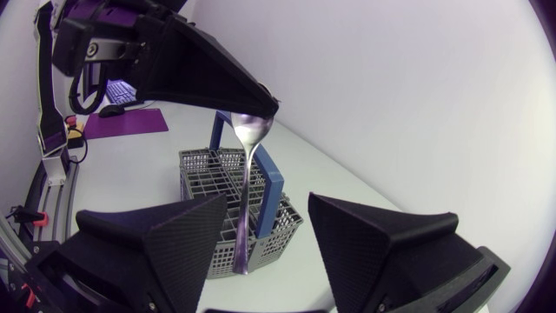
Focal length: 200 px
Which of pixel (377, 183) and pixel (313, 28) is at the front, depth-wise? Answer: pixel (377, 183)
Estimate the distance from the camera to pixel (348, 169). (in mm) Answer: 751
Which has the larger distance to the camera, pixel (143, 196) or pixel (188, 267)? Answer: pixel (143, 196)
